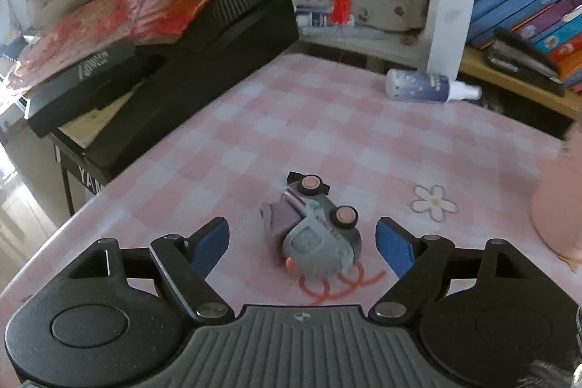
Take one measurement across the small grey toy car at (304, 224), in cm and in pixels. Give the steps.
Actual size: about 5.7 cm
Edges: (278, 201), (350, 266)
Size in pixels = sqrt((350 - 278)^2 + (266 - 201)^2) = 97 px
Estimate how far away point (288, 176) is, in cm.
23.7
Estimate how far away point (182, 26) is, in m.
0.368
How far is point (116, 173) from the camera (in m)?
0.245
